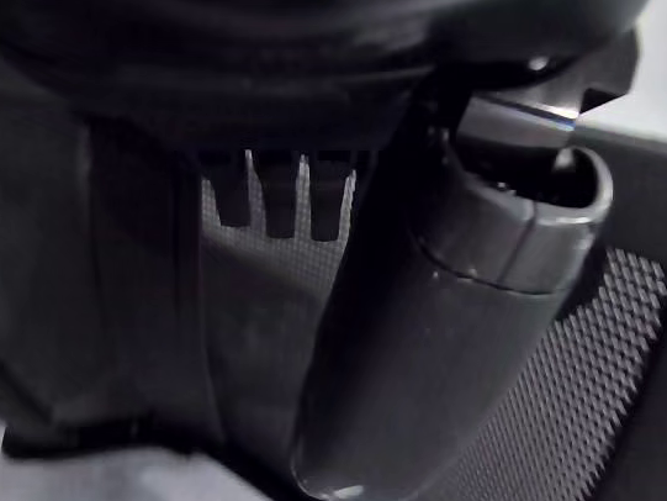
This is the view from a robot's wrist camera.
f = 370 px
Please give distance of the surface at <438, 422> from the surface at <42, 83>. (Unit: mm) Roughly is fine.

about 87 millimetres

Length of the straight line joining the surface at <329, 412> and the surface at <239, 124>? (Unit: mm) Roughly is fine.

about 57 millimetres

Let me know the depth of the surface at <438, 422>. (Unit: mm) Roughly is fine.

about 65 millimetres

What's the distance to the surface at <329, 412> from the camera position? (Unit: mm) Roughly is fine.

about 74 millimetres

the surface at <239, 124> vs the surface at <358, 0>, which is further away

the surface at <239, 124>

Calculate the distance from the surface at <358, 0> to the surface at <541, 207>. (Unit: mm) Roughly is fine.

about 34 millimetres

Estimate how far from the lens the surface at <541, 207> is. (Unit: mm) Roughly is fine.

about 49 millimetres

